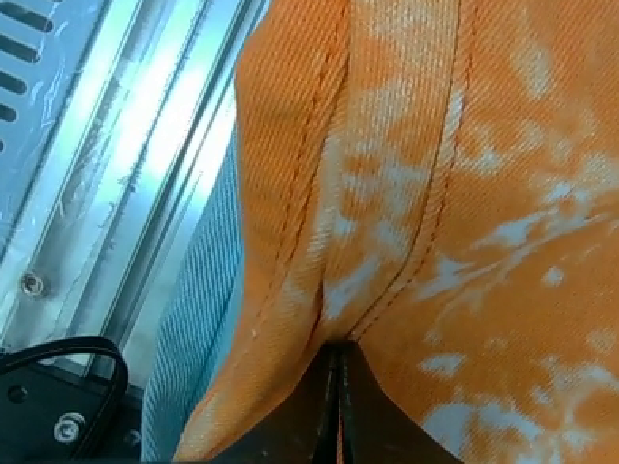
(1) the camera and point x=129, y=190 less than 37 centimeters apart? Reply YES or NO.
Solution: YES
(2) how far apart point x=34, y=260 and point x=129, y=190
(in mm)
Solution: Roughly 40 millimeters.
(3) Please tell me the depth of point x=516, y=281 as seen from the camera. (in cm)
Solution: That's 14.8 centimeters.
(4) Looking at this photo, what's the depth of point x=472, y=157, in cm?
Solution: Estimated at 12.5 centimeters.
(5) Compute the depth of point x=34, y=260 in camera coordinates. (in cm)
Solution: Its depth is about 21.5 centimeters.
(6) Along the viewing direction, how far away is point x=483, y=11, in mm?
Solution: 121 millimeters.
